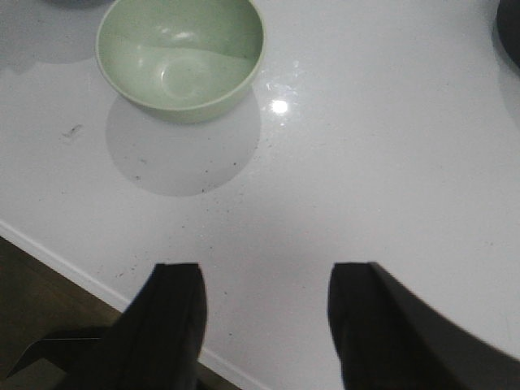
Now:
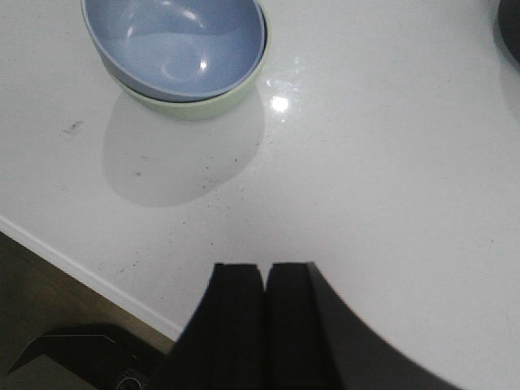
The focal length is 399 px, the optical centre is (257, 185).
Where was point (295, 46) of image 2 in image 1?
[294, 50]
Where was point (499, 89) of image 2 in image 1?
[498, 93]
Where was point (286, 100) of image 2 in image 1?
[285, 103]
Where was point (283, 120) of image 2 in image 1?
[282, 124]
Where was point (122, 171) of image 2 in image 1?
[121, 174]
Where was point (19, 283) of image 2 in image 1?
[18, 286]
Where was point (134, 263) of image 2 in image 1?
[133, 267]
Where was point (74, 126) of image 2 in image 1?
[73, 130]
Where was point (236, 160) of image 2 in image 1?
[235, 164]
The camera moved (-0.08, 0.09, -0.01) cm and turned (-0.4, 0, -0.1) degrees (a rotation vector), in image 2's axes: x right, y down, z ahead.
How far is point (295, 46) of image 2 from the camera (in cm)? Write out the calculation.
Match in image 1: (294, 50)
Lens distortion: small
With the camera's turn undone = (294, 50) rotated by (0.4, 0, 0.1) degrees = (294, 47)
Parallax in x = 294 - 295 = -1 px, too small to triangulate
Estimated depth ~ 38.7 cm
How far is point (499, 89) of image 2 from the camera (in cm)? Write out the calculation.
Match in image 1: (498, 93)
Lens distortion: small
With the camera's turn undone = (498, 93) rotated by (0.4, 0, 0.1) degrees = (499, 90)
Parallax in y = 90 - 89 = 1 px, too small to triangulate
Estimated depth ~ 37.1 cm
